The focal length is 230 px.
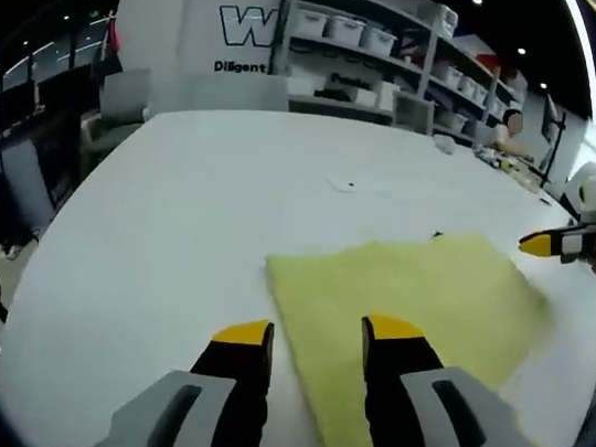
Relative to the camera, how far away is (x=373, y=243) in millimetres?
262

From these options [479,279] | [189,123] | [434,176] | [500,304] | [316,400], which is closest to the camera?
[316,400]

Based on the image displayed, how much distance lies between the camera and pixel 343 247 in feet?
0.83

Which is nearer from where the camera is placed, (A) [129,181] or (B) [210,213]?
(B) [210,213]

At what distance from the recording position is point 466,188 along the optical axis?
505 mm

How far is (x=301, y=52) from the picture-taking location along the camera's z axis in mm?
1993

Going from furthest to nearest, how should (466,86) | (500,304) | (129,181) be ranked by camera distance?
(466,86) > (129,181) > (500,304)

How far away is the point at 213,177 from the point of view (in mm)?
343

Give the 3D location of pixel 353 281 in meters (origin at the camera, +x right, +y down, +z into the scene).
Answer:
(0.053, 0.056, 0.213)

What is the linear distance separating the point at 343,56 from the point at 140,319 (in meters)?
2.85

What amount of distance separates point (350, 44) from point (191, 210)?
80.32 inches

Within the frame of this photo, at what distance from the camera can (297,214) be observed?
0.966ft

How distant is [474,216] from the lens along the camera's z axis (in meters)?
0.37

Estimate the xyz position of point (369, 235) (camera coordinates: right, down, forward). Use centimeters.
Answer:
(8.7, 1.5, 27.9)

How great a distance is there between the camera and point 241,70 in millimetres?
1959

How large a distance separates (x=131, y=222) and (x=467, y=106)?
414.6cm

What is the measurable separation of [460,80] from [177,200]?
3.40 meters

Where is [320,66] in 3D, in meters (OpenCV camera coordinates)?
(0.231, -1.715, 2.144)

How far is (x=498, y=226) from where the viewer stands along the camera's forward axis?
0.36 metres

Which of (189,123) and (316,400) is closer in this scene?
(316,400)

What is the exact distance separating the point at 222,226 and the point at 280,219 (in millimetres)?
71

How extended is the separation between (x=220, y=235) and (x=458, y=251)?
310mm
